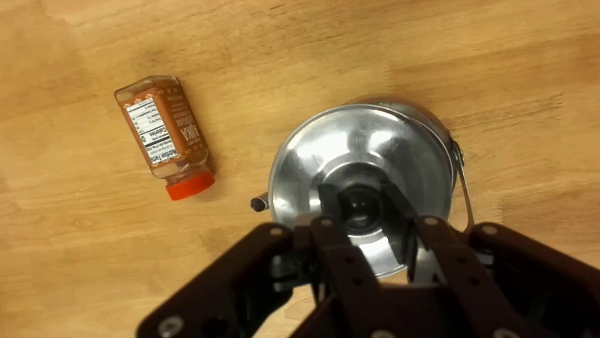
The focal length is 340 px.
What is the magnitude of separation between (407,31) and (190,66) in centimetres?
19.3

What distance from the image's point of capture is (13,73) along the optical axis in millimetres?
345

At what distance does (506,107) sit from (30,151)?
0.471 m

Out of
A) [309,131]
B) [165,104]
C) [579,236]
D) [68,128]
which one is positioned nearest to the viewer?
[309,131]

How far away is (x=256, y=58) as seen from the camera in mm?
306

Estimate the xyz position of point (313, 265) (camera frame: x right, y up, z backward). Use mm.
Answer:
(4, -32, -115)

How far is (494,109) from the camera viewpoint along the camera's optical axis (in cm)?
28.9

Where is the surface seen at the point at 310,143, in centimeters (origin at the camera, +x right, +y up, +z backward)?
(0.5, 1.4, -17.9)

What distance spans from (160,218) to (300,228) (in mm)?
285

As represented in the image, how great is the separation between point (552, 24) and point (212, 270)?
0.310 metres

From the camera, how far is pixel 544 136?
0.950ft

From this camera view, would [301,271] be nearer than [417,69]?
Yes

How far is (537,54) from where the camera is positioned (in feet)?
0.894

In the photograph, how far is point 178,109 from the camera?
11.97 inches

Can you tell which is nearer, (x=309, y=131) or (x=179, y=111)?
(x=309, y=131)

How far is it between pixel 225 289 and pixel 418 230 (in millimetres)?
74

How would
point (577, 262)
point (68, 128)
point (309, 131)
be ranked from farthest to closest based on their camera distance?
point (68, 128), point (309, 131), point (577, 262)

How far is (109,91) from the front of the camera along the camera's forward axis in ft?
1.101

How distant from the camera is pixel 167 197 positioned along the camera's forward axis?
14.22 inches

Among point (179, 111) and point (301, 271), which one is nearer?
point (301, 271)

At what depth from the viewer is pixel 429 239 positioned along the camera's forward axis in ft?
0.388

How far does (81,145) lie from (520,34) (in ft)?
1.369

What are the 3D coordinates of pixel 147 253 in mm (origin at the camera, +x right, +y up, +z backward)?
(-172, -93, -387)
